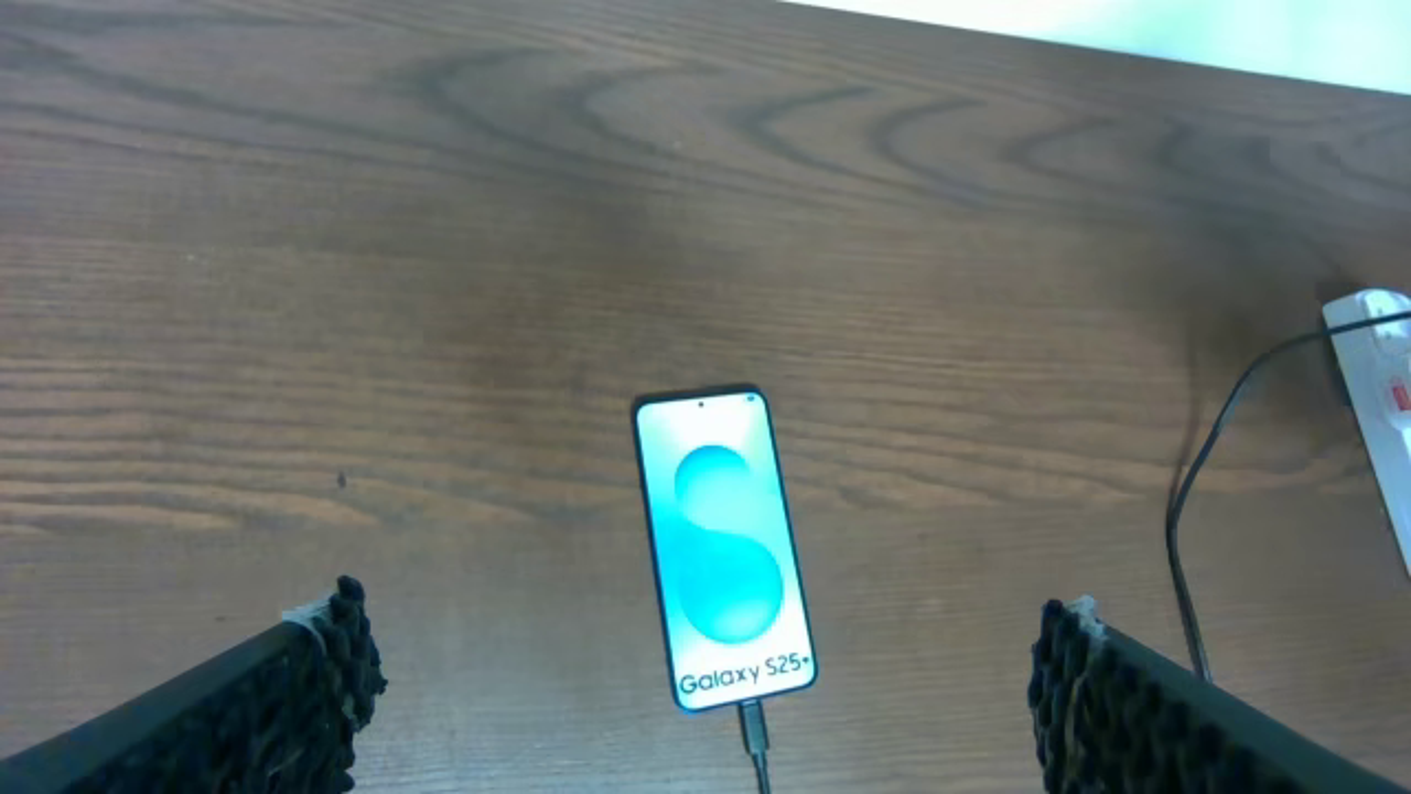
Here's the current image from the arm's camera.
Q: If the camera pans left, does the power strip leave the frame earlier or later than whatever is at the centre right now?
A: earlier
Q: A person stands opposite the camera, facing it. Is 'reach left from the power strip' the right advice for getting the phone?
A: no
Q: Rotating the picture 90 degrees counterclockwise, which would sit farther left, the power strip or the phone?
A: the power strip
